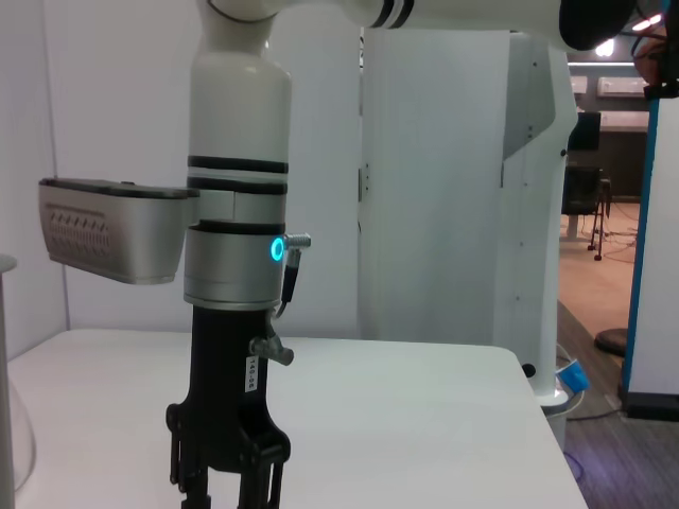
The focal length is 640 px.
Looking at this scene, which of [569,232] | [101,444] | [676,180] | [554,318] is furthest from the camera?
[569,232]

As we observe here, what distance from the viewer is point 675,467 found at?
197.5cm

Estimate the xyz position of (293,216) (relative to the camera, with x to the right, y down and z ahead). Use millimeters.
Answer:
(-51, -55, 842)

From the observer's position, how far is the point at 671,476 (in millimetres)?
1921

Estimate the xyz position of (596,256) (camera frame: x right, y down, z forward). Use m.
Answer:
(2.044, -0.020, 5.041)

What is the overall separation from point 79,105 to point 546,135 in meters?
1.221

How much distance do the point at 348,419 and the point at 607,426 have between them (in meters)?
1.927

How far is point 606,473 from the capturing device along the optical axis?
1.933 metres

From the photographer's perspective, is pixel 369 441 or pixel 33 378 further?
pixel 33 378

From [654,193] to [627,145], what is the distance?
142.96 inches

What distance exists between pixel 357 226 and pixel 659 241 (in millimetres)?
1842

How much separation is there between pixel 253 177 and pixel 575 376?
169.2cm

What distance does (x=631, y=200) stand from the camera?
5.620 metres

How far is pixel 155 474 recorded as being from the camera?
49.7 cm

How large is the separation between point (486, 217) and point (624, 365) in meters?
1.795

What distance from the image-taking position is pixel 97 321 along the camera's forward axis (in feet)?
2.855

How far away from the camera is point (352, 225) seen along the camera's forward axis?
84.5 cm

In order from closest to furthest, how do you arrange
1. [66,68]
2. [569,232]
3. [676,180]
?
[66,68]
[676,180]
[569,232]

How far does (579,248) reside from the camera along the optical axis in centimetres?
539.6

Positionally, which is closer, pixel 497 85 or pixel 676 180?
pixel 497 85

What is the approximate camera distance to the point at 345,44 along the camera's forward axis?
80.8cm

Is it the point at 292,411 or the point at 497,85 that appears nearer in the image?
the point at 292,411

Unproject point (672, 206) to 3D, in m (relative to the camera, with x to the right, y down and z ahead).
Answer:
(1.185, -0.183, 2.279)
